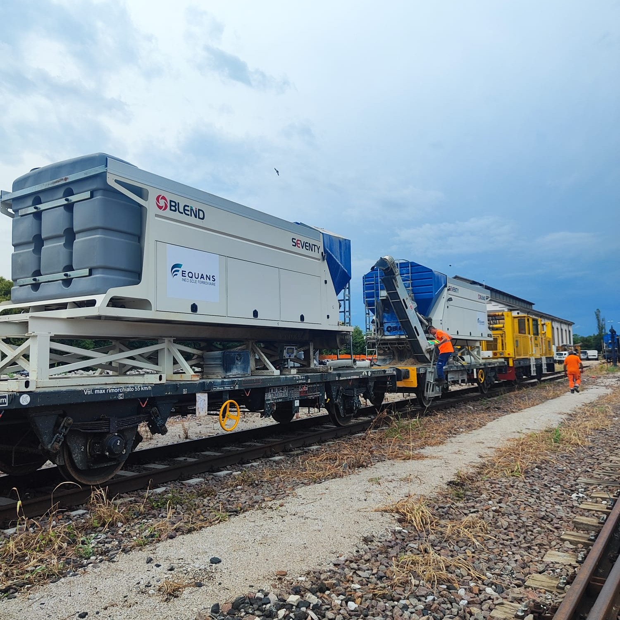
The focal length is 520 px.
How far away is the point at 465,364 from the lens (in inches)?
587

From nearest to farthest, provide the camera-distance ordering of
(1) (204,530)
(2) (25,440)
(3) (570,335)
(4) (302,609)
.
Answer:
(4) (302,609)
(1) (204,530)
(2) (25,440)
(3) (570,335)

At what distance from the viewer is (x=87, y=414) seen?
5.59 metres

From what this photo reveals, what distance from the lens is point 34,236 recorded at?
6691 millimetres

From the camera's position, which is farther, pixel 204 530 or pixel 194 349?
pixel 194 349

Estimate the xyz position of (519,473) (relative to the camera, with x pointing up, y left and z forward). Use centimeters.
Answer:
(-213, -272, 675)

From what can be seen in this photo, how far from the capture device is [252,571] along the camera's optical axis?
3955mm

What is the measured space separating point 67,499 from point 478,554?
4.19 metres

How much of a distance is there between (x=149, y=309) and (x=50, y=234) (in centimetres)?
158

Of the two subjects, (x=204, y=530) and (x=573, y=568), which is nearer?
(x=573, y=568)

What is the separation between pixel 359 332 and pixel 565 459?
1739 cm

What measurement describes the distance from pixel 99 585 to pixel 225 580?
901mm

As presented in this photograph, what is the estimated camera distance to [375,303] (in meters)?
13.8

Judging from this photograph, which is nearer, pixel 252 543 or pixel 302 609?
pixel 302 609

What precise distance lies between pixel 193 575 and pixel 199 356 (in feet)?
13.7

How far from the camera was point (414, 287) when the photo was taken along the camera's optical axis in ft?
46.2

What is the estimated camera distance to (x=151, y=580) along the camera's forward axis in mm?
3812

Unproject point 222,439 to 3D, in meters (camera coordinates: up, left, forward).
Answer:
(-2.22, 1.51, 8.92)

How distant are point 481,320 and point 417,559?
1473cm

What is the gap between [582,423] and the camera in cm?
1096

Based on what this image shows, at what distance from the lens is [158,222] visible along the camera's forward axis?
6.43 meters

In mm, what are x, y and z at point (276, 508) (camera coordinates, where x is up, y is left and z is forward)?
(-2090, 351, 5488)

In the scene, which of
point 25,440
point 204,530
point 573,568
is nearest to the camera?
point 573,568
